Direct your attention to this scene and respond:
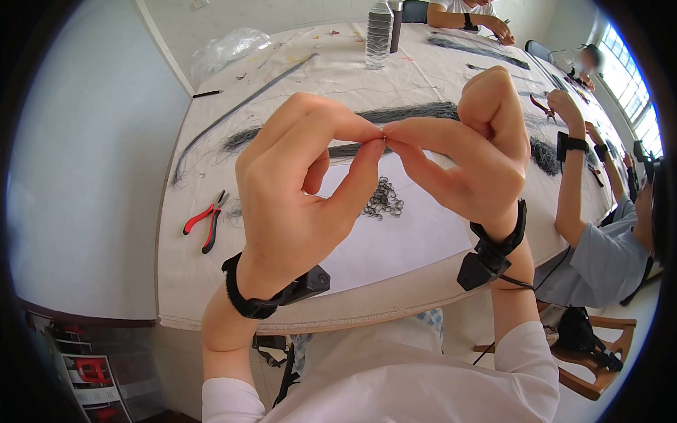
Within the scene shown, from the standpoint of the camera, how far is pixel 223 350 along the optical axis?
201mm

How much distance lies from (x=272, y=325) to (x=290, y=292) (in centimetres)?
14.3

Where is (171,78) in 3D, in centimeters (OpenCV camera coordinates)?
(-143.4, -115.3, 117.2)

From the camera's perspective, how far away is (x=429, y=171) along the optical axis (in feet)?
0.410

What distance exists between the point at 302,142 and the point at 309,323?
0.905ft

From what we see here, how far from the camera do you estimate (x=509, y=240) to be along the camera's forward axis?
0.513 feet

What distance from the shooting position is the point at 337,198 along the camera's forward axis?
0.120m

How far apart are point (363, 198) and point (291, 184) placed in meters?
0.044

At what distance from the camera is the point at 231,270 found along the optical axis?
169mm

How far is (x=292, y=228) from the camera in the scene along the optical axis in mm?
110

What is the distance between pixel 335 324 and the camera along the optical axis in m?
0.286

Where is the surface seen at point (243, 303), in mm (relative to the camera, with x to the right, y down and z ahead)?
(-79, 77, 156)

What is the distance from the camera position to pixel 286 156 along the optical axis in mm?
94

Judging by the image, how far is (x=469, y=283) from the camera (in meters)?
0.162

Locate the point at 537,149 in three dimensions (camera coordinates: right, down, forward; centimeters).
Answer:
(52.1, -16.3, 36.5)
